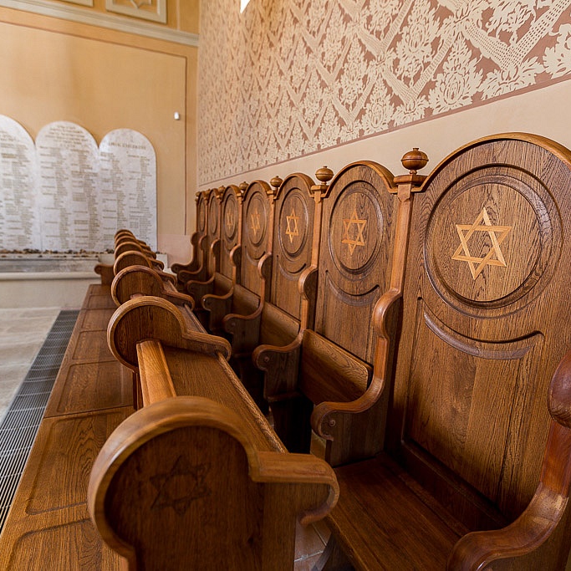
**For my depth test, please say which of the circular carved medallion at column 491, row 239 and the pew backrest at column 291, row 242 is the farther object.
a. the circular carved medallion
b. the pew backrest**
b

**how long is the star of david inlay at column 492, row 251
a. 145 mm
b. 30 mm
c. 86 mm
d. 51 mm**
a

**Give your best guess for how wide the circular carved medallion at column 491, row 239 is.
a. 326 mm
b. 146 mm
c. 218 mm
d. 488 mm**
a

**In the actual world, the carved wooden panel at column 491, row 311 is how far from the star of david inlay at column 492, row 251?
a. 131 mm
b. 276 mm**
a

